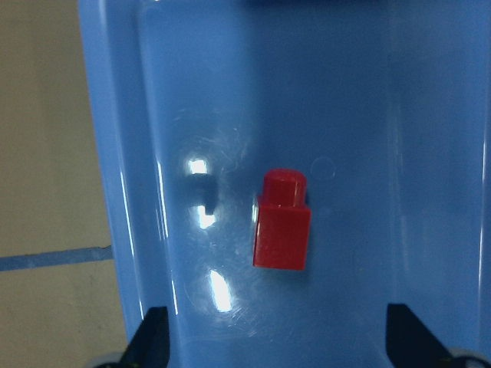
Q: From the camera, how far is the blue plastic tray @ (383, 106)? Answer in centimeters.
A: It's 22.7 cm away.
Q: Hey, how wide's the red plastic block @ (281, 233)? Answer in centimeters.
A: About 3.0 cm across.
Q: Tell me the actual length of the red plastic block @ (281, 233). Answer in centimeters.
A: I'd say 6.0 cm.
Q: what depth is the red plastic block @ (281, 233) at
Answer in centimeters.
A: 20.8 cm or so.
